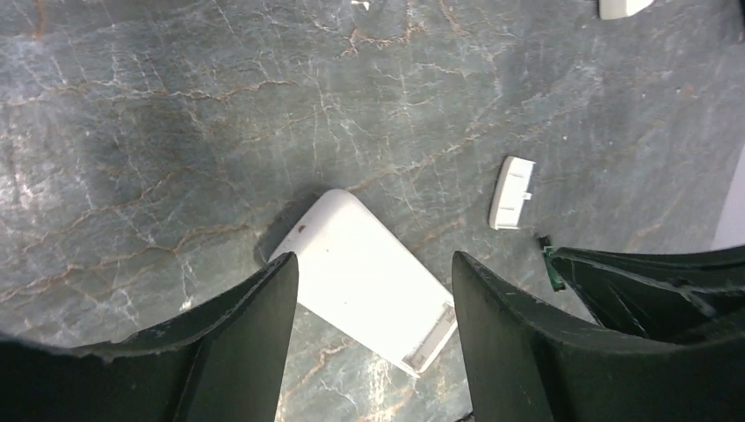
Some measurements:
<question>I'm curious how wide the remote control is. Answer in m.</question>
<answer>Roughly 0.053 meters.</answer>
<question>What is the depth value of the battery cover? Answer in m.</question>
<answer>Roughly 0.258 meters.</answer>
